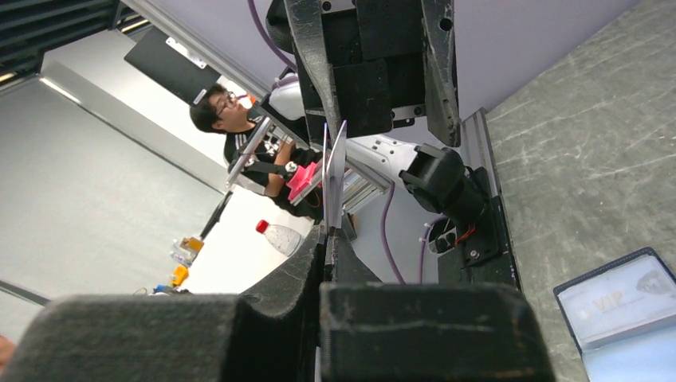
Prompt: Pixel (498,71) is how far from the camera (centimeters)? No need to be exact. Say it as you would aloud.
Response: sixty-nine centimetres

Prompt: What is the distance between the camera and pixel (148,221) (centimeters)? No need to be exact. Say it as you would aloud.
Response: two hundred eighty-eight centimetres

Prompt: Pixel (225,112) vs pixel (104,278): is the first one farther from the camera? Yes or no?
Response: no

Prompt: Let me know the depth of pixel (321,255). Answer in centimeters. No need to be exact. Say it as you would aloud.
Response: eleven centimetres

Prompt: Checking: how far is pixel (45,51) from my camera right now (centimeters)? No need to be exact. Say it as you would aloud.
Response: two hundred eighty-seven centimetres

Prompt: distance from camera to pixel (533,207) (centimeters)? No need to be exact. Say it as you would aloud.
Response: forty-nine centimetres

